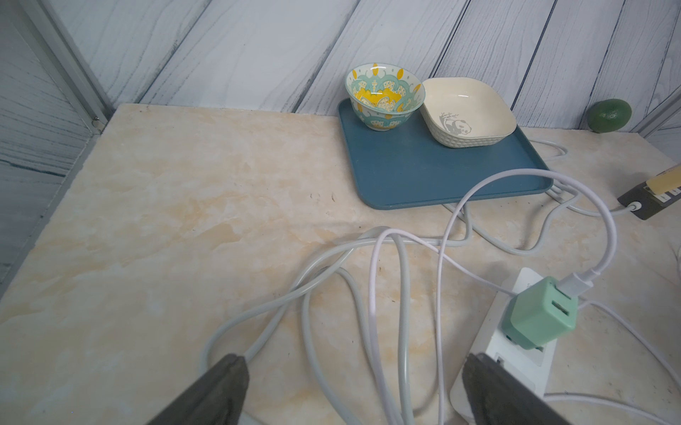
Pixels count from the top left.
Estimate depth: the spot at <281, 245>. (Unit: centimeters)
The distance from the camera to the spot at <281, 245> is 25.2 centimeters.
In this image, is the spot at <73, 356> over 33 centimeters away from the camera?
no
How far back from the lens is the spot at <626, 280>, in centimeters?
The distance from the camera to the spot at <626, 280> is 30.7 centimeters.
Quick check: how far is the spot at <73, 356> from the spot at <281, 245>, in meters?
The direct distance between the spot at <73, 356> and the spot at <281, 245> works out to 0.168 meters.
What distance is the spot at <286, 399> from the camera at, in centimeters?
The distance from the camera to the spot at <286, 399> is 18.0 centimeters.
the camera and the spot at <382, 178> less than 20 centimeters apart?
no
